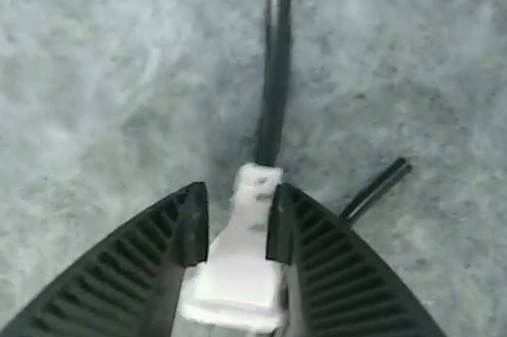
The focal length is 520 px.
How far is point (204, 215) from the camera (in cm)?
12.1
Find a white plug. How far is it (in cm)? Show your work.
Position in the image: (233, 292)
Endpoints: (229, 327), (259, 166)
Size in the image = √((259 - 229)² + (327 - 166)²) = 164 px
Actual size ≈ 4.1 cm
Depth = focal length × actual size / size in the image = 520 × 4.1 / 164 = 13.0 cm
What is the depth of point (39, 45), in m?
0.126
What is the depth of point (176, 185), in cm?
13.6
